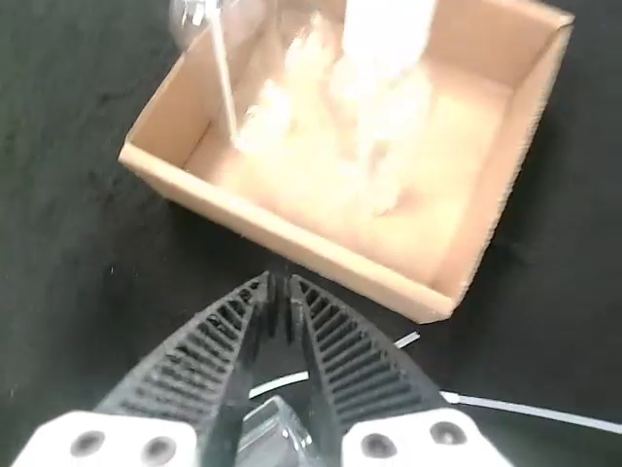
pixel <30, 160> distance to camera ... 10 inches
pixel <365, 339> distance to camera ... 4 inches
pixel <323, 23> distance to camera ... 10 inches
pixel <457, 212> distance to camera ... 9 inches
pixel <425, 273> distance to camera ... 9 inches
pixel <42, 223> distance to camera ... 10 inches
